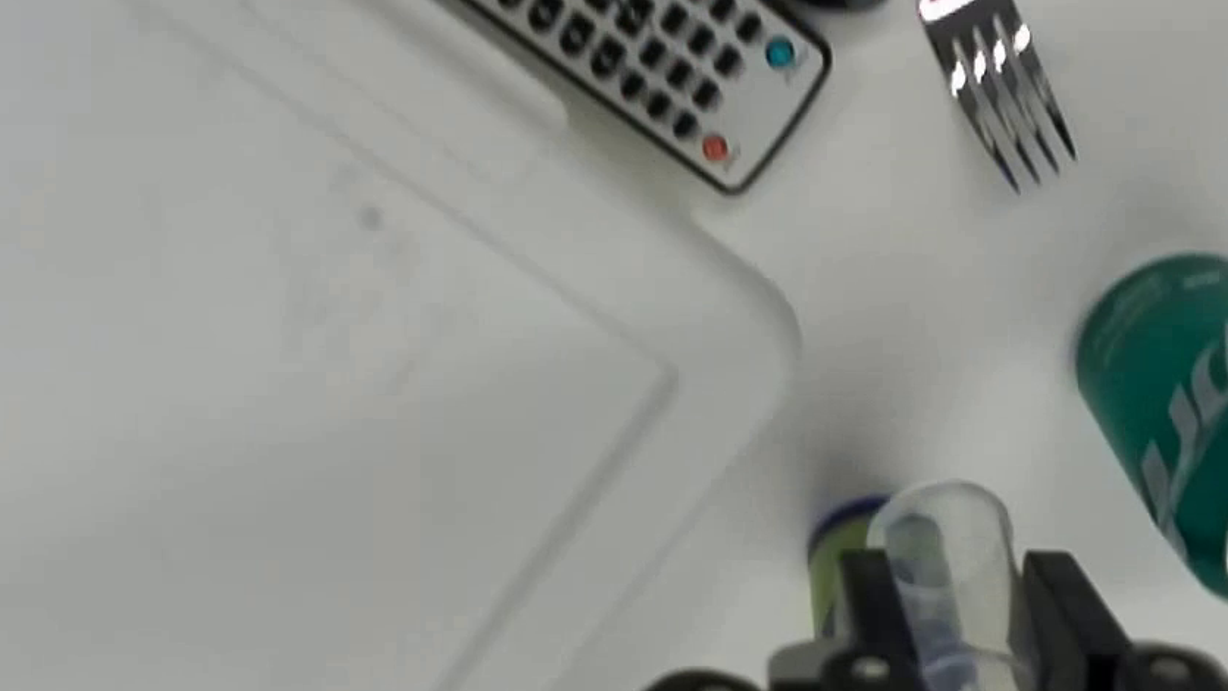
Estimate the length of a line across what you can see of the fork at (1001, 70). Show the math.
Real size ≈ 2.5 cm
Opposite edges: (951, 92), (1036, 56)
Size in pixels = sqrt((1036 - 951)^2 + (92 - 56)^2) = 92 px
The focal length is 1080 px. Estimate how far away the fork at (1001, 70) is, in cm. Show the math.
Distance from the camera = focal length * real size / size in pixels = 1080 * 2.5 / 92 = 29.3 cm
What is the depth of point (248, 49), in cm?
19.5
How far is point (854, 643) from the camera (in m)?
0.14
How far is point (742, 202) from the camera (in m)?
0.33
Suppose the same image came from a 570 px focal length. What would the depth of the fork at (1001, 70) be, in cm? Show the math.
Distance from the camera = focal length * real size / size in pixels = 570 * 2.5 / 92 = 15.5 cm
